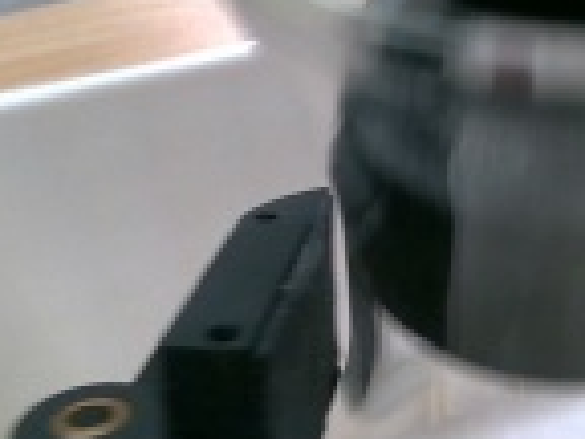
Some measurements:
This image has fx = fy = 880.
pixel column 156, row 67 observed depth	14 cm.
pixel column 249, row 420 camera depth	7 cm.
Euclidean distance pixel column 156, row 67 to pixel column 249, row 420	9 cm.
